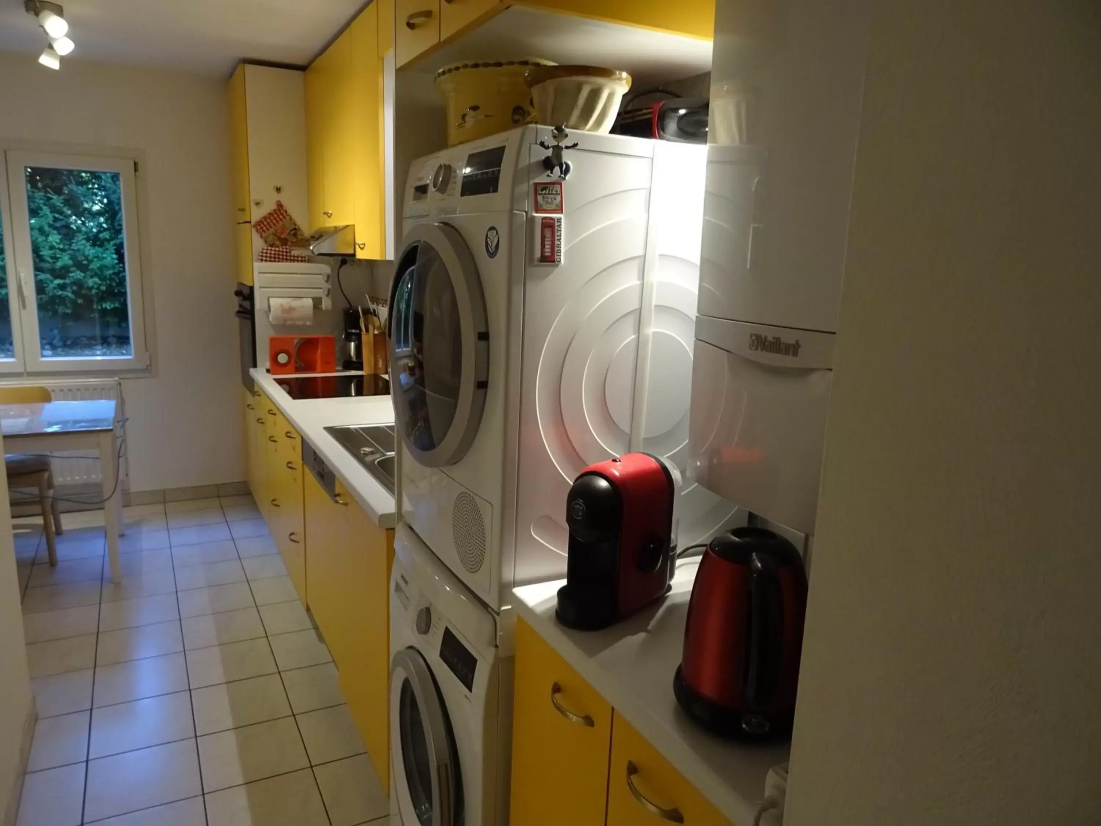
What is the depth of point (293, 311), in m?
3.58
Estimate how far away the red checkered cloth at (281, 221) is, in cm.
368.8
